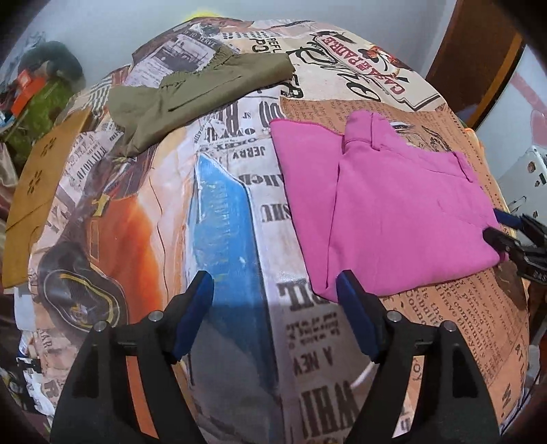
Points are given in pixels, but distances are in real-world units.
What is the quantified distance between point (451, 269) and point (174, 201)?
23.0 centimetres

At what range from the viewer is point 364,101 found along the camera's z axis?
0.280m

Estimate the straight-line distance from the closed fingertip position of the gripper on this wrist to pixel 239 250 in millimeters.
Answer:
27

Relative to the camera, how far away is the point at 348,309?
0.092m

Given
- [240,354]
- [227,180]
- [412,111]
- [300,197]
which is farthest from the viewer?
[412,111]

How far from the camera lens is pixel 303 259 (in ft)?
0.415

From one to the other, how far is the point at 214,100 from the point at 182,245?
20.3cm

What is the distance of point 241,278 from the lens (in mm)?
119

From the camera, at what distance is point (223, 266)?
4.93 inches

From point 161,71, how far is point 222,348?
0.546 metres

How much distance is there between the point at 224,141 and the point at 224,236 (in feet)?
0.415

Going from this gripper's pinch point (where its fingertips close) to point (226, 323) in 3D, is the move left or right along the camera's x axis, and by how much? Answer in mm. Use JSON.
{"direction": "left", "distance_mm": 26}

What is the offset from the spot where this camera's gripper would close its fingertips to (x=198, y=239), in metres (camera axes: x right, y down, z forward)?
(-0.052, -0.021, 0.008)

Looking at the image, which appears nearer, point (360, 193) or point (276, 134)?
point (360, 193)

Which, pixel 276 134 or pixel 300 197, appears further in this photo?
pixel 276 134

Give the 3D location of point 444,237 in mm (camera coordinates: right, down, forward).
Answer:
(129, 13, 120)

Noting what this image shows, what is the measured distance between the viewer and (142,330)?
0.206 feet

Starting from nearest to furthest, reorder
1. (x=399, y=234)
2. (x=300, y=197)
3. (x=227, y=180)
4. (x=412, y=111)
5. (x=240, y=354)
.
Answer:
(x=240, y=354) < (x=399, y=234) < (x=300, y=197) < (x=227, y=180) < (x=412, y=111)

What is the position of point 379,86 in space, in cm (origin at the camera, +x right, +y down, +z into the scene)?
(21.4, -27.3, 32.4)

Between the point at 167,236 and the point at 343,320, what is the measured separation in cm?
14.0

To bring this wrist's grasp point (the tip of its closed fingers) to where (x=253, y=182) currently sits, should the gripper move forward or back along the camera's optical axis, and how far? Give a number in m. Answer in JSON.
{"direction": "forward", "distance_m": 0.037}

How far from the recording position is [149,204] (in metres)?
0.171

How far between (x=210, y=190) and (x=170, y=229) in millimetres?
46

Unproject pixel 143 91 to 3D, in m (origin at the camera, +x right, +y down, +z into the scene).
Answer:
(-0.253, -0.249, 0.291)

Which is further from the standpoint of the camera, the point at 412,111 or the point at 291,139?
the point at 412,111

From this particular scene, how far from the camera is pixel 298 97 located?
0.898 ft

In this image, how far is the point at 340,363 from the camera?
90mm
